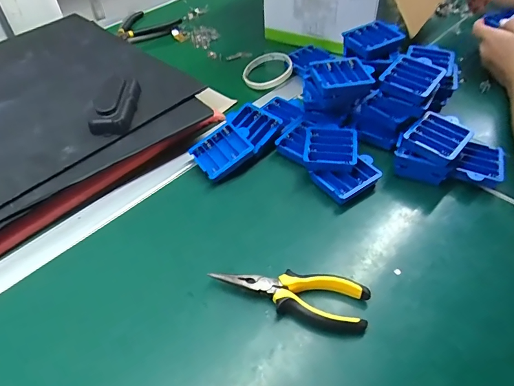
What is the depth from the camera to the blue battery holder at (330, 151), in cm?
49.4
